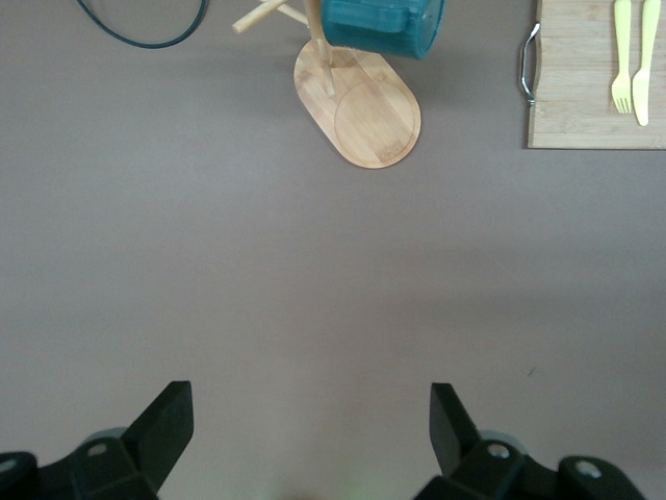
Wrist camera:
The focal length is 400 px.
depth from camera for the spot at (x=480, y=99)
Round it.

24 inches

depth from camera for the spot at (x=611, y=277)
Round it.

25 inches

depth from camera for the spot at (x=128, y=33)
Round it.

24 inches

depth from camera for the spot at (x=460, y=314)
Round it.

26 inches

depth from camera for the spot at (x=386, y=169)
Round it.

25 inches

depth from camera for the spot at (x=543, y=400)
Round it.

26 inches

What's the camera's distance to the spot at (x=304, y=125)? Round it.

24 inches

